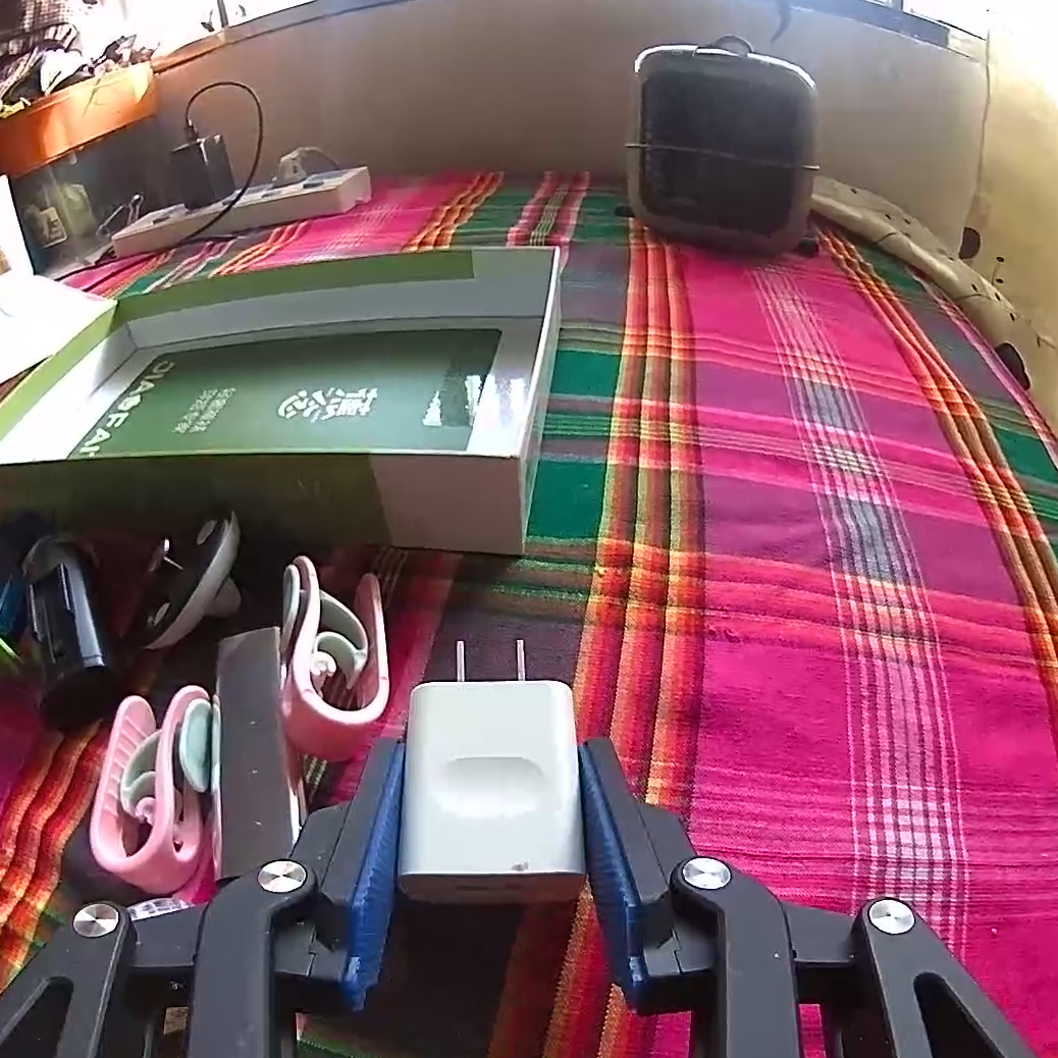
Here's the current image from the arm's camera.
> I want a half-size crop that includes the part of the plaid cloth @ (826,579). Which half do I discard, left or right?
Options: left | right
left
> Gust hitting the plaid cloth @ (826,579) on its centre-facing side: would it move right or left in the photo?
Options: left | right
right
